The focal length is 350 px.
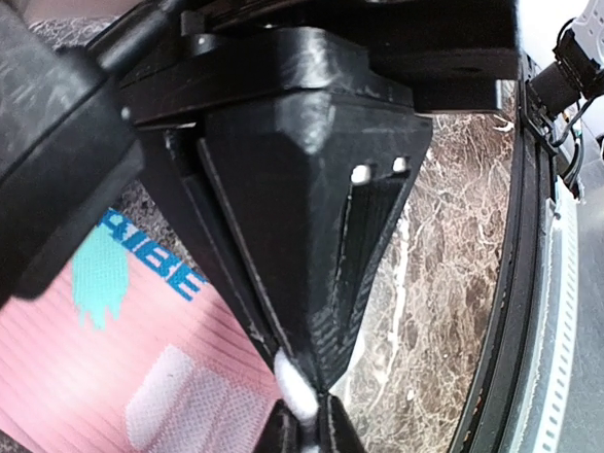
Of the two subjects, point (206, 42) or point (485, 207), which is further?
point (485, 207)

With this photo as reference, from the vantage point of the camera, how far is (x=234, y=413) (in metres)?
0.114

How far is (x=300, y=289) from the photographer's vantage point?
0.210 ft

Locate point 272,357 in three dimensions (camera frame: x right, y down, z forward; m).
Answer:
(-0.008, 0.034, 0.087)

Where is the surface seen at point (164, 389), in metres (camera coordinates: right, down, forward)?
(-0.049, 0.058, 0.110)

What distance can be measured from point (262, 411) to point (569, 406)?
268mm

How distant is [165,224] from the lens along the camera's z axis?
14.3 centimetres

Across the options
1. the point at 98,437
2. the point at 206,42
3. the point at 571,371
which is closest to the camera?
the point at 206,42

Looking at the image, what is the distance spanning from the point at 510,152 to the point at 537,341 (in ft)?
0.608

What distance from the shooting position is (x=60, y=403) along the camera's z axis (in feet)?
0.300

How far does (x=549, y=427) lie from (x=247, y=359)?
24.1 cm

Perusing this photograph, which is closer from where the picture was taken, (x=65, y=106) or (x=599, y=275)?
(x=65, y=106)

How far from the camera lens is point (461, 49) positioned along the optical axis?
0.153 ft

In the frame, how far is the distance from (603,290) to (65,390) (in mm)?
486

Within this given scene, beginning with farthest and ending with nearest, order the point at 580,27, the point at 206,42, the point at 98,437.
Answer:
the point at 580,27, the point at 98,437, the point at 206,42

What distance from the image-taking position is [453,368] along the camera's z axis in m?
0.178

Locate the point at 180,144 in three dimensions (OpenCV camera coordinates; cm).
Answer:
(-2.2, -1.5, 6.1)

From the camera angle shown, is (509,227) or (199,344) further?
(509,227)

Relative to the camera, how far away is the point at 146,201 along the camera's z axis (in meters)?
0.144

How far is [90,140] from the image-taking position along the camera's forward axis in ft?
0.086

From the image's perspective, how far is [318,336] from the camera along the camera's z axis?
76 millimetres

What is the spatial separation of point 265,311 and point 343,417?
31 mm

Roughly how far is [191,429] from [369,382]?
0.086 metres
